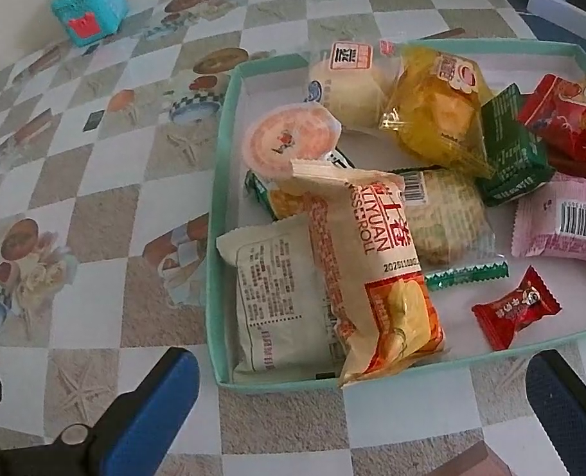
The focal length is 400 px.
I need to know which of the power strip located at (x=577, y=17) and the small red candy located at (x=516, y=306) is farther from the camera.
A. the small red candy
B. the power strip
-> B. the power strip
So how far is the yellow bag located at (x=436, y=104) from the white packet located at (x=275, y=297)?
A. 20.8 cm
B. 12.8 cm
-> B. 12.8 cm
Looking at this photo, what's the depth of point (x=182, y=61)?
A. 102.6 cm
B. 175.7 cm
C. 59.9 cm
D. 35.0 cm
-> D. 35.0 cm
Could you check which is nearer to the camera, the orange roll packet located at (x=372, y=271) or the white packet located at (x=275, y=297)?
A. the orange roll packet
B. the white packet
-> A. the orange roll packet
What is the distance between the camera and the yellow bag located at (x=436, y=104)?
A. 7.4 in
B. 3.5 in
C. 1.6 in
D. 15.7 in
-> A. 7.4 in
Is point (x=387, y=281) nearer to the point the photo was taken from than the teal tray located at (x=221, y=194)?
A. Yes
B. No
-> A. Yes
